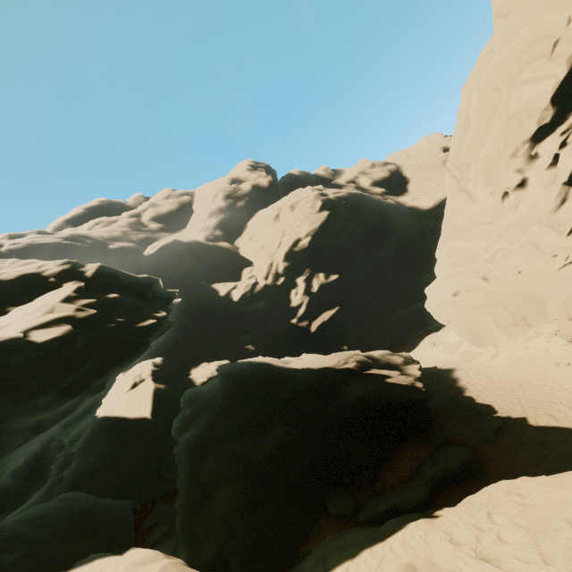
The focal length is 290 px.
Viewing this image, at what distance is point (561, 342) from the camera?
1898 centimetres

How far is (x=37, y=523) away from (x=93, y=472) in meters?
9.69

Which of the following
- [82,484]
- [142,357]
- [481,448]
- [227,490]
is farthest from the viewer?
[142,357]

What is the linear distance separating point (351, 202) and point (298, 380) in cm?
5247

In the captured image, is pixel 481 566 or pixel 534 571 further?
pixel 481 566

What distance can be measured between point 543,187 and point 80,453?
170ft

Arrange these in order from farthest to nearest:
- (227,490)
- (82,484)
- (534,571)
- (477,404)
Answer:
(82,484), (477,404), (227,490), (534,571)

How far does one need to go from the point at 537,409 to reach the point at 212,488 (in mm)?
19028

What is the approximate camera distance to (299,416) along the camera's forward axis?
59.2 feet

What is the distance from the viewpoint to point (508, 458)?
44.7 ft

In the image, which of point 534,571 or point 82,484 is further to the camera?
point 82,484

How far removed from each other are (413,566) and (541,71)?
27826 millimetres

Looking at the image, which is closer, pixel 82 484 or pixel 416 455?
pixel 416 455

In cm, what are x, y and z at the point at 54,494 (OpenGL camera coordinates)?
(-2220, -1998, -2738)

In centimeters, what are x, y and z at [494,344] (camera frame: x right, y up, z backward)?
(1782, -500, -2442)

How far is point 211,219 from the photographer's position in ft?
237

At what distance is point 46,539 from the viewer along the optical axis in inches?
738

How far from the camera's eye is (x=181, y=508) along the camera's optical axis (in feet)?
55.2

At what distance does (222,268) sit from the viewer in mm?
65750

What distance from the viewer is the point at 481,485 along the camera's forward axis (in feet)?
42.7

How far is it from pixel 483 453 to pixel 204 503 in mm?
15345

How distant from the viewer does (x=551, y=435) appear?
543 inches

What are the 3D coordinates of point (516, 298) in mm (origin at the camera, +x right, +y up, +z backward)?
(18281, -1029, -22719)
